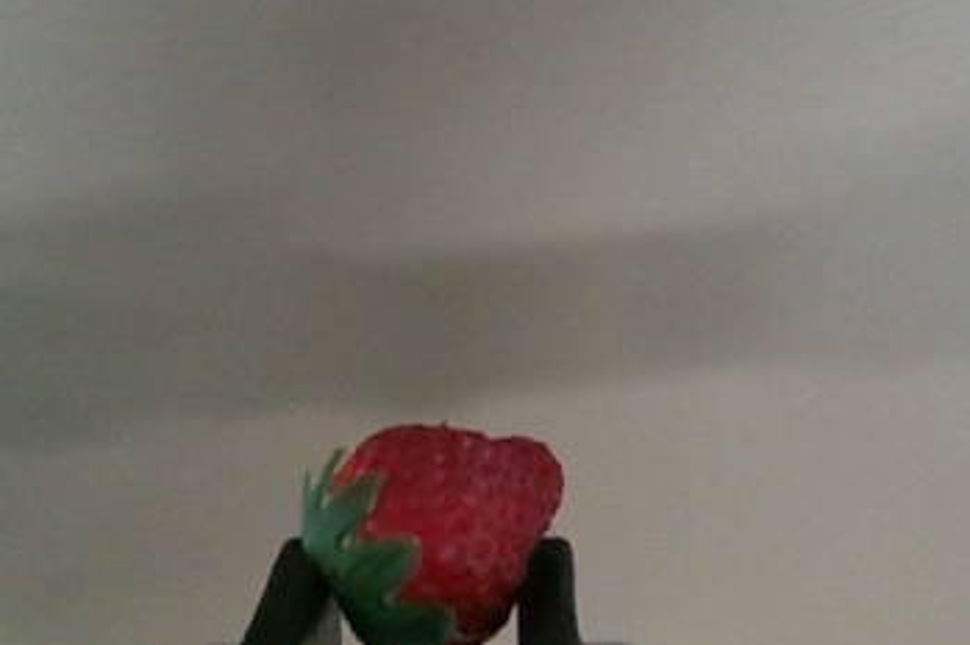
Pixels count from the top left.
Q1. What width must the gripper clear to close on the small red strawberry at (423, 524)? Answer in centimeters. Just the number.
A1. 3.5

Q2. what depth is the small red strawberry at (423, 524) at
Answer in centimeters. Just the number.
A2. 14.1

